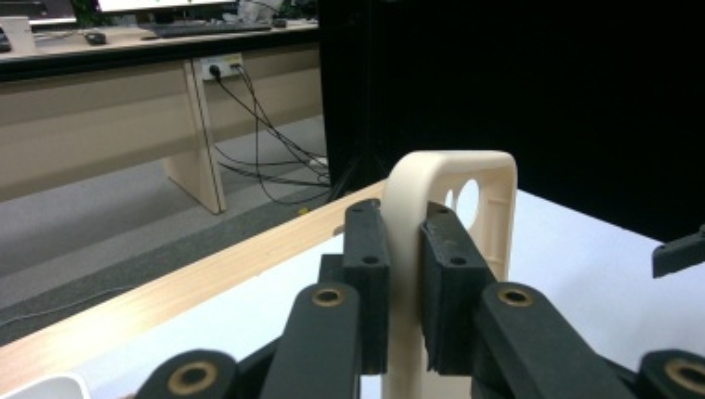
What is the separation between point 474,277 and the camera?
0.249ft

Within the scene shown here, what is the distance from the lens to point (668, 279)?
425 millimetres

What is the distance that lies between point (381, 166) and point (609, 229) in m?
1.096

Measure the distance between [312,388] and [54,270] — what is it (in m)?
1.827

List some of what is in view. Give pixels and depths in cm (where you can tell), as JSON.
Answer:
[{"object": "counter", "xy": [184, 294], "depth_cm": 45.5}, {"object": "phone case", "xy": [472, 201]}]

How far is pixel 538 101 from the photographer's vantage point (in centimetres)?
106.3

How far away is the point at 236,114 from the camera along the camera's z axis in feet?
5.499

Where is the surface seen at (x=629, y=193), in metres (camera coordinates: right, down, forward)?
(0.685, -0.014, 0.970)

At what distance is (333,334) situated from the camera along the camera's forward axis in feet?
0.200

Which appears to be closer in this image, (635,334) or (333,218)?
(635,334)

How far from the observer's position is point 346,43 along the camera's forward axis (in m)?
1.371

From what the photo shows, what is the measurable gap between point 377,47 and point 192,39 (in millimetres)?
594

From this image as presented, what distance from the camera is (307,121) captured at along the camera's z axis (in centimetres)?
219.0

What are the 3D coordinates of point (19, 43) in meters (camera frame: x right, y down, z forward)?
(-0.972, -0.456, 1.204)

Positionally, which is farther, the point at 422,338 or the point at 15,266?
the point at 15,266

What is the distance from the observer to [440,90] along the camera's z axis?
1.284 m

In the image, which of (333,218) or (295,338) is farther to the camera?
(333,218)

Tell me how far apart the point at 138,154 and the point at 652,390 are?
1684mm
